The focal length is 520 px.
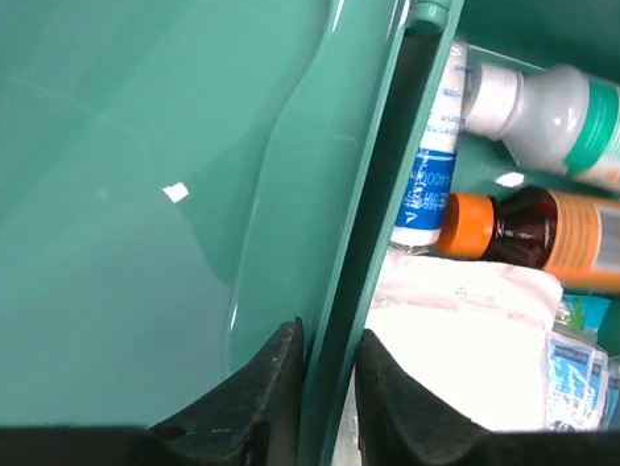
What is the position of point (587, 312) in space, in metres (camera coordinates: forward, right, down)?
(0.242, 0.135, 0.038)

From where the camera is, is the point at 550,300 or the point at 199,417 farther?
the point at 550,300

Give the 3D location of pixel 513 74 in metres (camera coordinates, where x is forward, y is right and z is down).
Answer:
(0.213, 0.084, -0.065)

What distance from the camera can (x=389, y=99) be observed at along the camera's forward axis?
0.125m

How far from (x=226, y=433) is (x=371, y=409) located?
0.97 inches

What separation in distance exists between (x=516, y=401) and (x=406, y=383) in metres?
0.126

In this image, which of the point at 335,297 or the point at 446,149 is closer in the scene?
the point at 335,297

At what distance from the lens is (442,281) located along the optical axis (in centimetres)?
20.5

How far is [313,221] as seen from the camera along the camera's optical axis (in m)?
0.144

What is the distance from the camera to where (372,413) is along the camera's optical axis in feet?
0.265

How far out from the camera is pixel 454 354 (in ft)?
0.644

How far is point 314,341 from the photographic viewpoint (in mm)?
134

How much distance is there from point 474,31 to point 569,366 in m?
0.155

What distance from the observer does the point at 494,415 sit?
0.194 metres

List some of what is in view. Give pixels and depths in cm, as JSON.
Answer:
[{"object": "white bottle", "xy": [595, 128], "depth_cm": 20.3}, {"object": "blue-white tube", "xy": [430, 174], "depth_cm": 20.8}, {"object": "brown bottle", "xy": [569, 234], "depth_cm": 21.2}]

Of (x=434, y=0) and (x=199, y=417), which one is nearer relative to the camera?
(x=199, y=417)

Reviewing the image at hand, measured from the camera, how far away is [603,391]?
0.723ft

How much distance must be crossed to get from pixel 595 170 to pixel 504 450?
0.703 ft
